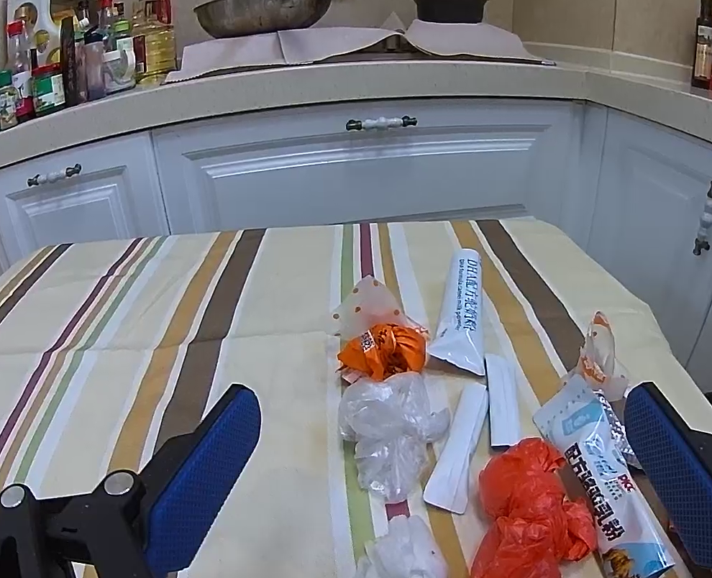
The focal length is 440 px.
### For this image, determine the depth of the striped tablecloth @ (83, 348). [cm]
35 centimetres.

### Length of the straight line joining the red-orange plastic bag @ (526, 535) and the white tube @ (462, 308) (cm)?
20 centimetres.

### Can you tell how far the milk-powder packet @ (608, 502) is from the camera (cm)?
17 centimetres.

### What's the depth of the white tube @ (462, 308) in this frame (cm)?
33 centimetres.

### The milk-powder packet @ (608, 502) and the striped tablecloth @ (83, 348): distance (cm)?
41 centimetres.

### How far away from the viewer does the red-orange plastic bag @ (526, 535) sit (cm)?
15 centimetres.

